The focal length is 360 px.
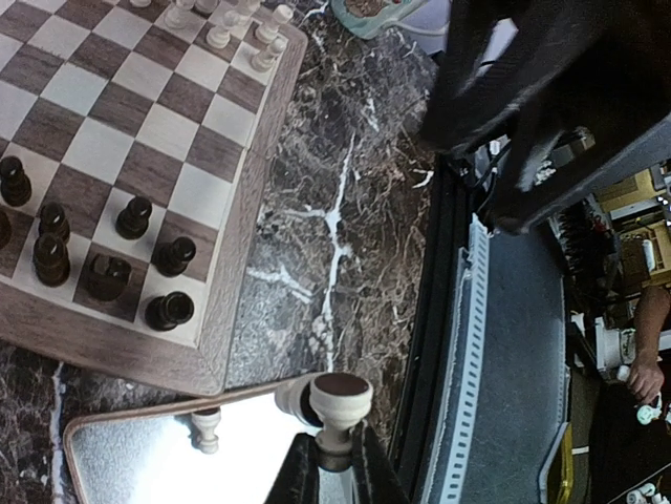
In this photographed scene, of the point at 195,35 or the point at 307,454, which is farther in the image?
the point at 195,35

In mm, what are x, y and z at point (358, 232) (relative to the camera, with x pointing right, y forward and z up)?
(26, 293, 17)

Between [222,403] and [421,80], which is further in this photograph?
[421,80]

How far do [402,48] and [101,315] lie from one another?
20.03 inches

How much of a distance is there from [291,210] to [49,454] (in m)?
0.22

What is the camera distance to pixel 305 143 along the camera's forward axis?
283 millimetres

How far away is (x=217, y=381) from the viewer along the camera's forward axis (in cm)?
16.5

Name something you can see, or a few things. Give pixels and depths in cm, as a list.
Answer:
- tray (126, 462): 14.0 cm

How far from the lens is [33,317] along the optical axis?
11.6 centimetres

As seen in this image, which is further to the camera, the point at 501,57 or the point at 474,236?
the point at 474,236

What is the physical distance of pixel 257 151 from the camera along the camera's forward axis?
0.22 metres

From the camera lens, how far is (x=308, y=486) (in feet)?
0.21

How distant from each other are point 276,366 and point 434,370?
6.74 inches

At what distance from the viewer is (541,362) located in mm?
496

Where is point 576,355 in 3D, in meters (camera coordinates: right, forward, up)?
(0.573, 0.667, -0.233)

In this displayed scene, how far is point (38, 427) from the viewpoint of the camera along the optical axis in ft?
0.39

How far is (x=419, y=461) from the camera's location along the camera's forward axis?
0.27 m

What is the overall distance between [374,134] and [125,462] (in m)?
0.34
